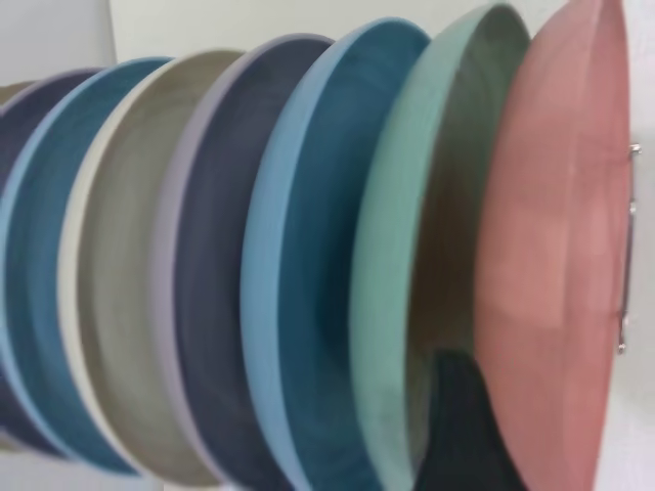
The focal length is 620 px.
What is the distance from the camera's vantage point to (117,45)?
43.3cm

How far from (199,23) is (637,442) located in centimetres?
35.9

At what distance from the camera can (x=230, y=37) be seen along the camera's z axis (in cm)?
39.7

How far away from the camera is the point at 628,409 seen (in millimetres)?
342

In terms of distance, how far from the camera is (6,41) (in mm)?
469

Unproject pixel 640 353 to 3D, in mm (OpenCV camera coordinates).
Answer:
(161, 53, 335)

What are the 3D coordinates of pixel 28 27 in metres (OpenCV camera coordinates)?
(-0.222, -0.164, 0.459)

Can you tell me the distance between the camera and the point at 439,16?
1.130 feet

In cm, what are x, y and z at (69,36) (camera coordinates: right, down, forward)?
(-18.7, -15.3, 44.7)

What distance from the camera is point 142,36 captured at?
16.64 inches

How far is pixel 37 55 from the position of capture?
1.512 ft

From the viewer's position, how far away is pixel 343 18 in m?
0.36

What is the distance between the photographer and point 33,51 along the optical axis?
1.514ft
